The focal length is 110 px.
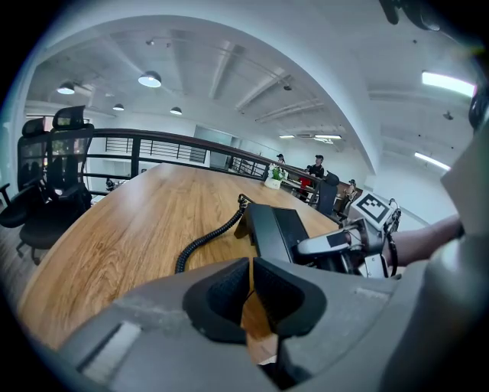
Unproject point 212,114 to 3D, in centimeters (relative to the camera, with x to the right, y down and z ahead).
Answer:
(-144.3, -364.3, 428.2)

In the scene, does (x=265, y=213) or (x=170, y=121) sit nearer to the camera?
(x=265, y=213)

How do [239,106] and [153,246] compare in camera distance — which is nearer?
[153,246]

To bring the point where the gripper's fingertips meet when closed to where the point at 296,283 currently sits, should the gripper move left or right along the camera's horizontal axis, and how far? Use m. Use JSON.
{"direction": "right", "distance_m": 0.022}

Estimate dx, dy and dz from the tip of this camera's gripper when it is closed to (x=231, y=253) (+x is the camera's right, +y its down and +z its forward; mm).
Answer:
(-35, 57, 101)

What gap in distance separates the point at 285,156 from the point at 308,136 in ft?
5.04

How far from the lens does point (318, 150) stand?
4.58 metres

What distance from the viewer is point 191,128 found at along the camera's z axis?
14.313 ft

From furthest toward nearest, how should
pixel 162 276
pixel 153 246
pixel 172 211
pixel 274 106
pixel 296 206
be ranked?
pixel 274 106 → pixel 296 206 → pixel 172 211 → pixel 153 246 → pixel 162 276

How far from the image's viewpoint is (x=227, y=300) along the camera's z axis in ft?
0.21

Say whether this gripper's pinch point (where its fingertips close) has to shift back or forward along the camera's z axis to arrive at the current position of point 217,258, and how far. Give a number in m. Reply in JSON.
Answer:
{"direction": "forward", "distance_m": 0.081}

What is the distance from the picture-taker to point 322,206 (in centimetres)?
148.7

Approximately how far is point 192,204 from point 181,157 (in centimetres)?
554.6

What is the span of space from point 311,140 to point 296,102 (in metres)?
2.54

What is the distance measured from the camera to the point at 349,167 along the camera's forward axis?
3.53 m

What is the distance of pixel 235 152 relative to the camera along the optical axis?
0.96 metres

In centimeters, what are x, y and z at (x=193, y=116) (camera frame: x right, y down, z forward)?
(-222.3, -346.4, 407.2)

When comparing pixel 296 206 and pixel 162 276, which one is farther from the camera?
pixel 296 206

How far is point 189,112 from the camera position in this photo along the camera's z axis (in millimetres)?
3922

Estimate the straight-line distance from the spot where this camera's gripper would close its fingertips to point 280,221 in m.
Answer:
0.11

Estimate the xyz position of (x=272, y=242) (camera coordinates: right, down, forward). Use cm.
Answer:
(3.9, 6.7, 16.3)

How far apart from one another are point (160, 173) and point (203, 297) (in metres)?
0.64

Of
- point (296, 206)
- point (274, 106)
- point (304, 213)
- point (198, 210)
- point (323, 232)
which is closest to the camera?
point (198, 210)

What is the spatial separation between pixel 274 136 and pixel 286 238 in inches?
244.12

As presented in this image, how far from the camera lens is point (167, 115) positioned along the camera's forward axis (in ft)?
11.94

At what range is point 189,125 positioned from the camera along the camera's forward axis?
426.0 centimetres

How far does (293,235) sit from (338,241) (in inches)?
2.89
